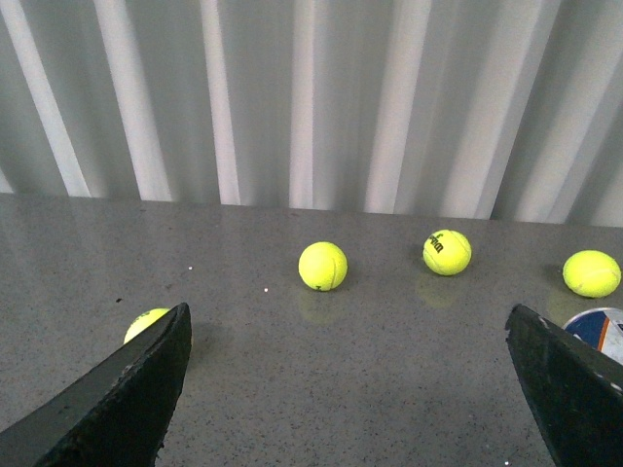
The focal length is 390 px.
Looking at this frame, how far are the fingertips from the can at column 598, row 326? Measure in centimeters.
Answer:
around 32.9 cm
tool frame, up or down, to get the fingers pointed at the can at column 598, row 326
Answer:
down
